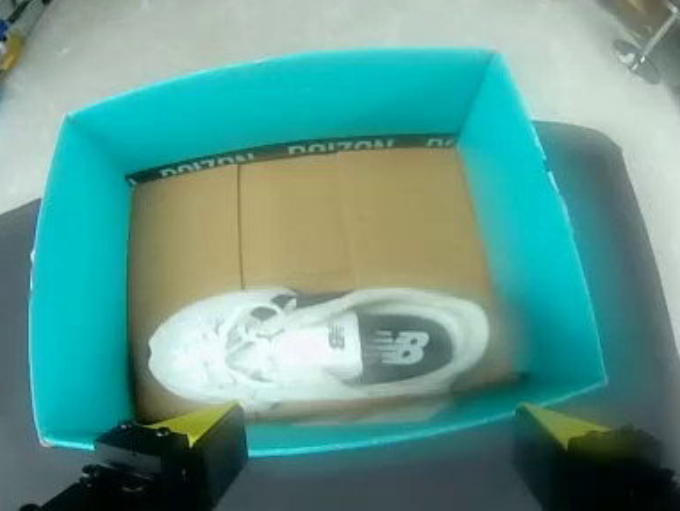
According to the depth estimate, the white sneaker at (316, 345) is 28 cm from the camera.
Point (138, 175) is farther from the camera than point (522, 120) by 12 cm.
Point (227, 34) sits 155 cm from the camera.
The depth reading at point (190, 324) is 31 cm.
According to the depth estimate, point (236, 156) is 40 cm from the camera.
